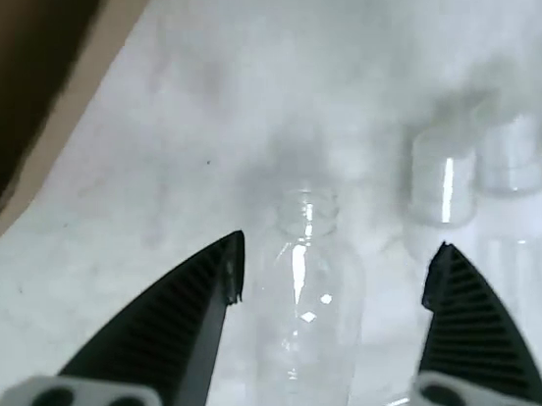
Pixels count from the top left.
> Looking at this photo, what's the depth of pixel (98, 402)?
about 0.073 m
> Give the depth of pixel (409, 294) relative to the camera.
about 0.175 m
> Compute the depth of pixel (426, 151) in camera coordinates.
about 0.149 m
